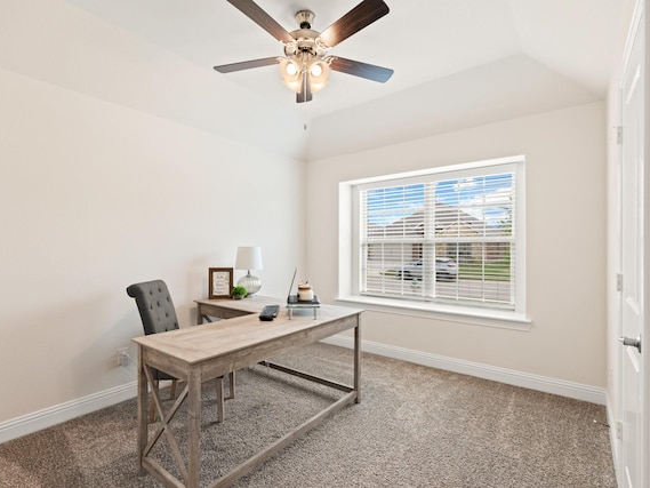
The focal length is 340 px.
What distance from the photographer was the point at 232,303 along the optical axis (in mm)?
3233

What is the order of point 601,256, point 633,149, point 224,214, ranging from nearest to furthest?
point 633,149, point 601,256, point 224,214

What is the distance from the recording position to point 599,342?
281cm

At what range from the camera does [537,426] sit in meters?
2.47

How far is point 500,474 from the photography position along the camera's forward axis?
1966 mm

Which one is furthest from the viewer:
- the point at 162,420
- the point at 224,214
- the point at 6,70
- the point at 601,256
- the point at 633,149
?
the point at 224,214

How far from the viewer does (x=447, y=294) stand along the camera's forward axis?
3.95 m

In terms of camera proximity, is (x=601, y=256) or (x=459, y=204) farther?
(x=459, y=204)

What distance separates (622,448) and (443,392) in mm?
1351

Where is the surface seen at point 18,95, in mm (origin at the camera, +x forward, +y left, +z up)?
(2338, 2132, 1034)

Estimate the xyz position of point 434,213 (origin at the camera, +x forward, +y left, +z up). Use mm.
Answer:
(4040, -1295, 366)

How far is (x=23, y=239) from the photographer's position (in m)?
2.37

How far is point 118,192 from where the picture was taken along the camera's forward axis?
9.42ft

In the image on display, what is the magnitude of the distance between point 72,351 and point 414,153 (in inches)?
146

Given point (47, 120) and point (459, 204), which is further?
point (459, 204)

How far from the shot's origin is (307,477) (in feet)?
6.31

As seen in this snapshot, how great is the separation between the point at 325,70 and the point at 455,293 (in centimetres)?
278

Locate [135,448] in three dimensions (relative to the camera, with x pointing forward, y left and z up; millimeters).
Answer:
(2196, 1235, -1329)

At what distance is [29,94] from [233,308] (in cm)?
217

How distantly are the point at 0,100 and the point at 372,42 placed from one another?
2.64 m

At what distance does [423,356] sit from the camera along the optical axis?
12.3 ft

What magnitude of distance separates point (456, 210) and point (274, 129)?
230cm

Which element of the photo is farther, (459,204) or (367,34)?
(459,204)
